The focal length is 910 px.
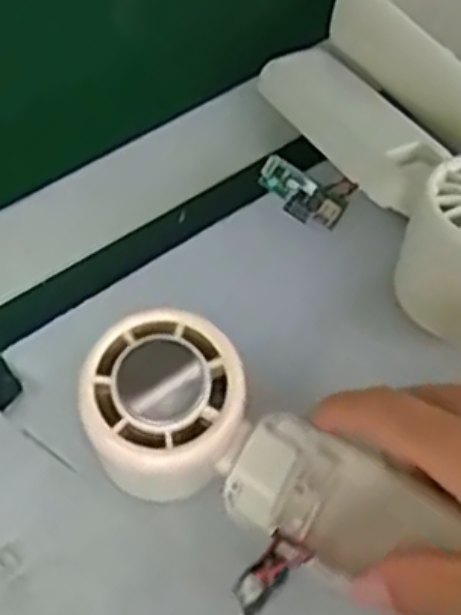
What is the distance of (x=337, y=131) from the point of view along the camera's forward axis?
1.283ft

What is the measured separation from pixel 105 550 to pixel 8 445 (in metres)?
0.054

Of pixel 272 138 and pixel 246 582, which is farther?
pixel 272 138

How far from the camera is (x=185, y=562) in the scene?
337 mm

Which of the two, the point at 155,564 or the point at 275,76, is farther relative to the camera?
the point at 275,76

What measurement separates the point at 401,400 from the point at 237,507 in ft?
0.218

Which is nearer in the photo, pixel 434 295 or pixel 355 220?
pixel 434 295

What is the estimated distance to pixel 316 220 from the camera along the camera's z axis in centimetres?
39.4

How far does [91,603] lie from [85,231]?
0.565 feet

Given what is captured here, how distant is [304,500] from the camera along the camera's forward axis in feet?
1.065

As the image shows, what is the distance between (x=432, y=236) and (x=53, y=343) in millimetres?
156

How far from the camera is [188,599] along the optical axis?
33.3 cm

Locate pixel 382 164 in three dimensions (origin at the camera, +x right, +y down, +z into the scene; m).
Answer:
(0.062, -0.058, 0.372)

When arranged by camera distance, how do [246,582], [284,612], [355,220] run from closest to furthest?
[246,582] < [284,612] < [355,220]

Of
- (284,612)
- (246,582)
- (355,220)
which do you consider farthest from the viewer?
(355,220)

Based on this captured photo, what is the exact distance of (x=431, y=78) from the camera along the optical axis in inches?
15.66

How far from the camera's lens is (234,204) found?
1.275 ft

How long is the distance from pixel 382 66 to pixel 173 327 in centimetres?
17.7

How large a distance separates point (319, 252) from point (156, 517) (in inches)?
5.22

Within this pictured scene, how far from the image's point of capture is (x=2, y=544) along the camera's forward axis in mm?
336

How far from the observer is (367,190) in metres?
0.378

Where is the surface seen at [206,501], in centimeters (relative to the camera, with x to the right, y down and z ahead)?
(-0.9, 7.0, 34.1)

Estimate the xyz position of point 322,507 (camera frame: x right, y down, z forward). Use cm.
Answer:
(3.1, 6.8, 32.5)
